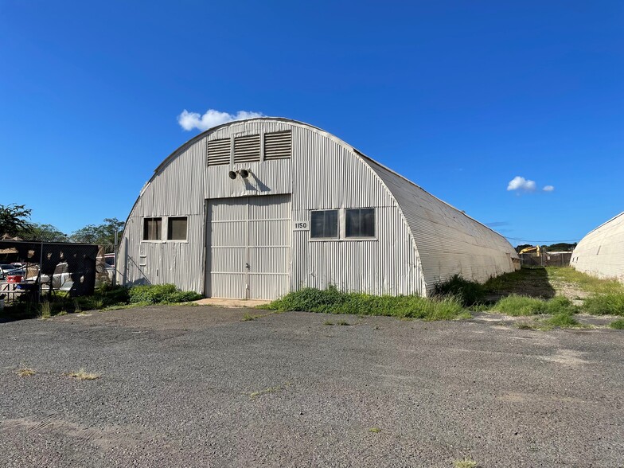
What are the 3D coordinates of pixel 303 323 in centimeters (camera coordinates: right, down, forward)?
(-22, 236, 1076)

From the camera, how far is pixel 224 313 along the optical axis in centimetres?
1255

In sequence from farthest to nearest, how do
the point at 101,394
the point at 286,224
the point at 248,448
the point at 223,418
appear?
the point at 286,224
the point at 101,394
the point at 223,418
the point at 248,448

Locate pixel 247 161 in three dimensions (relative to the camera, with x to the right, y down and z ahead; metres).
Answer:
(-2.51, -2.79, 15.84)

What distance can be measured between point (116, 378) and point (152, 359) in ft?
3.74

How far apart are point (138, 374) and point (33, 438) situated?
2.10 meters

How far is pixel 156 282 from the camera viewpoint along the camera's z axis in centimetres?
1712

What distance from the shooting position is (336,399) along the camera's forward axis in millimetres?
4781

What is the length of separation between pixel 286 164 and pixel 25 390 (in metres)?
11.3

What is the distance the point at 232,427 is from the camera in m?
4.00

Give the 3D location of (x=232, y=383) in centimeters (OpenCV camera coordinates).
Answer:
(-106, 198, 543)

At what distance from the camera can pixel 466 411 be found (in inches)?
174

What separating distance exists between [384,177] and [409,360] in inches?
372

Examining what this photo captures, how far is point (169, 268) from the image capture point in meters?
17.0

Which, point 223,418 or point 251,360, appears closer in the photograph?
point 223,418

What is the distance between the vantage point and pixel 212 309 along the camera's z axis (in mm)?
13734

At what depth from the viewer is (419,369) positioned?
613 centimetres

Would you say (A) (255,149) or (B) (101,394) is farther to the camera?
(A) (255,149)

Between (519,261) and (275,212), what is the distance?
47.3 meters

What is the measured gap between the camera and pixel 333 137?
1456cm

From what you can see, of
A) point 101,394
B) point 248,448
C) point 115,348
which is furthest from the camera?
point 115,348

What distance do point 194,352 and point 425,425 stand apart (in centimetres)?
457

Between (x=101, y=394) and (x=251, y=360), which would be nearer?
(x=101, y=394)
